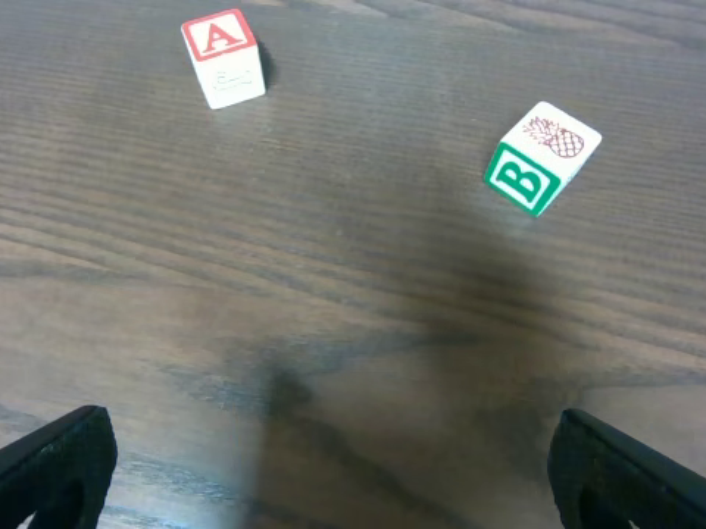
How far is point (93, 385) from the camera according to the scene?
0.18 metres

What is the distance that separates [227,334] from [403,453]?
0.08 m

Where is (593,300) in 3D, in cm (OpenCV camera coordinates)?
(9.9, 1.5, 20.1)

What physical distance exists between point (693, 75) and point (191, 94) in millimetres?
263

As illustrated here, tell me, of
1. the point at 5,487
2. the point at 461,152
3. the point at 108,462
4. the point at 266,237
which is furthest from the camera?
the point at 461,152

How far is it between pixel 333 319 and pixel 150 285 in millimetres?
79

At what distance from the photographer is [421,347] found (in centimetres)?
19.0

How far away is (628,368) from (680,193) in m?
0.09

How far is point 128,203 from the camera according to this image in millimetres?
217

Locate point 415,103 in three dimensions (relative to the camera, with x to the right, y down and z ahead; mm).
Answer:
(32, -82, 246)

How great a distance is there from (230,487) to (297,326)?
2.50 inches

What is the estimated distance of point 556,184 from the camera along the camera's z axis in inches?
7.66

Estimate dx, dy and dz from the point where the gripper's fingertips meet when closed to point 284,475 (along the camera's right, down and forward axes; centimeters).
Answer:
(-1.8, 4.2, 7.4)

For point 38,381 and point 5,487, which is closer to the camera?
point 5,487

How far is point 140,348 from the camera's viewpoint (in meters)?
0.19

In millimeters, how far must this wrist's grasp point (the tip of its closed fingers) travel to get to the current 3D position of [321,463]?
85

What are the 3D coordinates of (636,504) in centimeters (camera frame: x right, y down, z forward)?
(4.2, 3.5, 7.2)

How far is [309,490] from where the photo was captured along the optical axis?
167 mm

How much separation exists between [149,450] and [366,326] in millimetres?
94

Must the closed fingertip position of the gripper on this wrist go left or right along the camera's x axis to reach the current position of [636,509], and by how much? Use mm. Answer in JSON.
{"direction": "right", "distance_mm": 48}

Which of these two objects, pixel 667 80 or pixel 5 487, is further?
pixel 667 80

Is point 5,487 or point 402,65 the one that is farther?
point 402,65

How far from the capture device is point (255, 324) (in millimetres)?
193

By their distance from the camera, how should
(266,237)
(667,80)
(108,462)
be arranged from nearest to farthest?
(108,462) → (266,237) → (667,80)

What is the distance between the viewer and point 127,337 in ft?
0.62

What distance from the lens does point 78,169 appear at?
0.22m

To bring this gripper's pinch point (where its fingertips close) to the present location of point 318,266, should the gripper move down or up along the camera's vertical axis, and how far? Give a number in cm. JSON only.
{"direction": "up", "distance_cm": 3.3}
